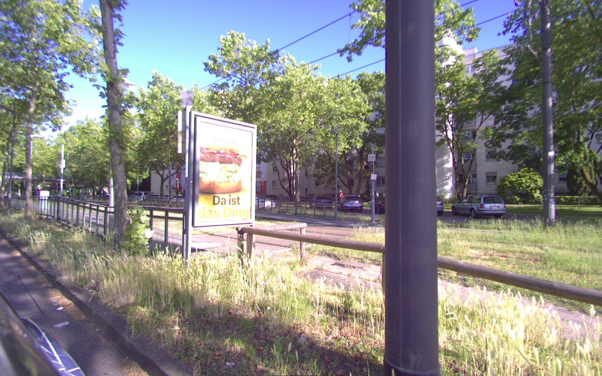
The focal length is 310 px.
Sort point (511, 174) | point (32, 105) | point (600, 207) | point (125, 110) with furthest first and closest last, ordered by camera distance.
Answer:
point (511, 174) → point (600, 207) → point (32, 105) → point (125, 110)

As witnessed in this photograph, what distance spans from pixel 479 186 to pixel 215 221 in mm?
40694

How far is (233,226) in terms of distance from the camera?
19.5 ft

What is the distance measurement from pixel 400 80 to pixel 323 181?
154 feet

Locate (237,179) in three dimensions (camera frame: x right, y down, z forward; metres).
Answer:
(-1.12, -0.14, 5.96)

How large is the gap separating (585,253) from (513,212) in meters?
18.3

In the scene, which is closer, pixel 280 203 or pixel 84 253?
pixel 84 253

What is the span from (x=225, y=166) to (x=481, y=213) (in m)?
18.6

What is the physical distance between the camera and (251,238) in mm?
9902

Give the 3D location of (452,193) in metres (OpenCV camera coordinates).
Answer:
(18.60, 0.77, 37.28)

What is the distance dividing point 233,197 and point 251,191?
1.37ft

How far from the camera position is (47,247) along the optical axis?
6674mm

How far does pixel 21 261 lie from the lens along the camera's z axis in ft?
22.4

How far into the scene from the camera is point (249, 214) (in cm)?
617

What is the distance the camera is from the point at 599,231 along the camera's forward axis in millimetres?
8281

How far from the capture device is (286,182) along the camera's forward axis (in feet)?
169

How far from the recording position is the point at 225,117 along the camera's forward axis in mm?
5897

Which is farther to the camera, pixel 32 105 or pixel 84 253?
pixel 32 105

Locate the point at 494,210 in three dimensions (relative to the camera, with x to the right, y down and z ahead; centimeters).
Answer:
(1193, 137, 1885)

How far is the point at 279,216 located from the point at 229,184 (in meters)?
12.5

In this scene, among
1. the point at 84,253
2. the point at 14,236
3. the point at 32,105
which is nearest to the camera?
the point at 84,253

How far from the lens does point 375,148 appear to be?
41.5 metres

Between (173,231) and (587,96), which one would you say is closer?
(173,231)
